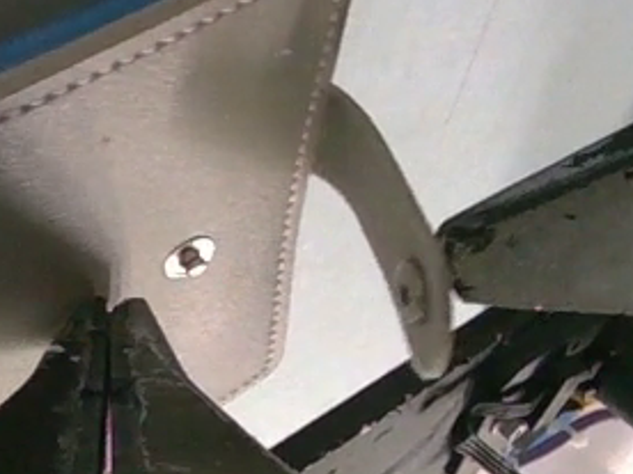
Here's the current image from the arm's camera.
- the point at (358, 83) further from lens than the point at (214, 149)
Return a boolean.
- True
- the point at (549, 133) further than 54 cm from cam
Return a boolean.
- False
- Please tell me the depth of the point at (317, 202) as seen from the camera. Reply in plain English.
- The point at (317, 202) sits about 20.9 cm away.
